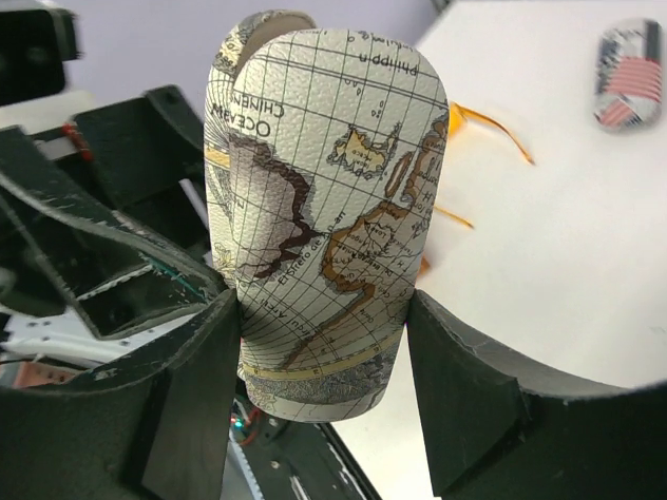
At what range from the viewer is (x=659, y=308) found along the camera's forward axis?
1.228ft

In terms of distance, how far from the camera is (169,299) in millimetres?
174

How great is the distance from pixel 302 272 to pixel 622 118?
493 mm

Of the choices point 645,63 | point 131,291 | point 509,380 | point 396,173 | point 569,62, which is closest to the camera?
point 509,380

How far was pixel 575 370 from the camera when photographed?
0.390 metres

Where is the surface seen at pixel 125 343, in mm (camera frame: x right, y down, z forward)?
(-254, 114, 498)

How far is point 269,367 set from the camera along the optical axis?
0.478 ft

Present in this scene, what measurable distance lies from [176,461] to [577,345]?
424 millimetres

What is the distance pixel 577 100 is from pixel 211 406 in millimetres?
601

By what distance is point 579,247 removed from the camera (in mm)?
442

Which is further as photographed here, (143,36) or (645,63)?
(143,36)

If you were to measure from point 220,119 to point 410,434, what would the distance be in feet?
1.425

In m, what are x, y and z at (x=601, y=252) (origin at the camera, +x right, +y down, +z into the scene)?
(0.280, 0.003, 0.427)

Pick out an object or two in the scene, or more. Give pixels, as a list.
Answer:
- orange sunglasses (455, 121)

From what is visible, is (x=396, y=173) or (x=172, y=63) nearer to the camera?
(x=396, y=173)

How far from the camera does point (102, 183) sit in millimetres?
203

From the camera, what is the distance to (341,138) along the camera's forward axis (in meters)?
0.102

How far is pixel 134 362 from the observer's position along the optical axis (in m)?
0.083
